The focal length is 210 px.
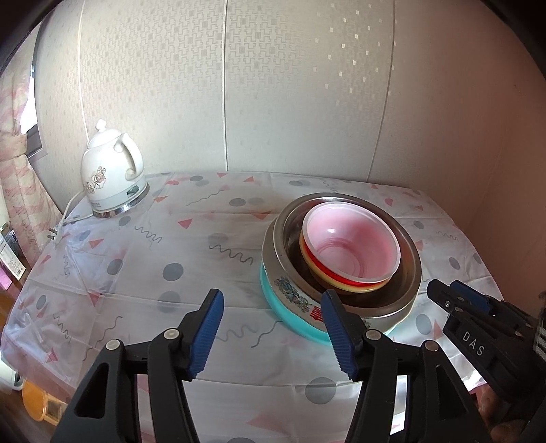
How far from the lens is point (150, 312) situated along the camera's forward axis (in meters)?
0.21

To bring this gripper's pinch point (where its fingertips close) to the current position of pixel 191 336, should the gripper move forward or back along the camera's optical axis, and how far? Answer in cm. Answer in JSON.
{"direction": "back", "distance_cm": 5.9}

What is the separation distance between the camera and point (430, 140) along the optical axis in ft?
1.48

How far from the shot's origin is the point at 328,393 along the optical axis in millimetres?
157

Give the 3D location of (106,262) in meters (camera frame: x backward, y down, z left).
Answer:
(-0.253, 0.039, 0.259)

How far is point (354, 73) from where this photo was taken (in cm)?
34.4

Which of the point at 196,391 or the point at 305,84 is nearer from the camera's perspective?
the point at 196,391

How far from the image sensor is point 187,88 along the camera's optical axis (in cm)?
34.2

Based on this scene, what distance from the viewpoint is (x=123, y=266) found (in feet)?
0.83

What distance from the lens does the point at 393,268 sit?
0.18m

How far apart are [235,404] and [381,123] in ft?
2.04

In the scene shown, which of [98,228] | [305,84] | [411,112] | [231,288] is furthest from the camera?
[411,112]

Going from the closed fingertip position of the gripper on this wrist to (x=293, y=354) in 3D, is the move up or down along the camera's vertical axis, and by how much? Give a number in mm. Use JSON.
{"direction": "down", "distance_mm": 84}

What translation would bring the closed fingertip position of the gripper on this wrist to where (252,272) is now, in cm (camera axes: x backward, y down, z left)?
(-13.6, 1.0, 2.5)

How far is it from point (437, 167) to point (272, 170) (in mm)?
561

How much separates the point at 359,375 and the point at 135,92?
57.7 cm

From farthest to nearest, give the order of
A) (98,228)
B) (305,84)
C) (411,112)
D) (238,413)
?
1. (411,112)
2. (305,84)
3. (98,228)
4. (238,413)

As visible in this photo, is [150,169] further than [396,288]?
Yes

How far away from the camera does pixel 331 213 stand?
244 mm

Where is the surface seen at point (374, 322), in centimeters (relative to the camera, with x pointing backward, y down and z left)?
(-15.5, 7.3, -8.9)

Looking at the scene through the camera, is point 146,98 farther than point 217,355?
Yes

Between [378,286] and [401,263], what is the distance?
5.9cm

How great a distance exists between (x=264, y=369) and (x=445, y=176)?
0.80m

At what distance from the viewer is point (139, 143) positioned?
40.4cm

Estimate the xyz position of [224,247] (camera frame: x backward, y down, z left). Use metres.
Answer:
(-0.297, 0.015, 0.068)

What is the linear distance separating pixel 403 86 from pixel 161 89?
1.931ft

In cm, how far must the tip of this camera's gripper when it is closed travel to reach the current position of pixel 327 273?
7.3
